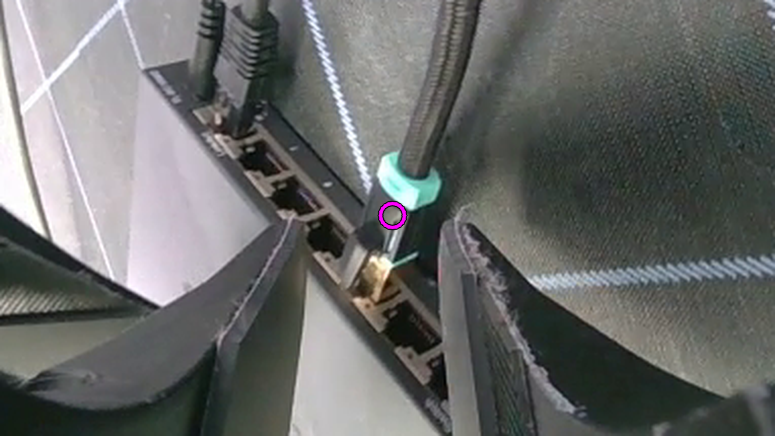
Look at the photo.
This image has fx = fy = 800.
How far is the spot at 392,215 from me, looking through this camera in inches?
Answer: The z-distance from the camera to the spot at 392,215 is 6.2 inches.
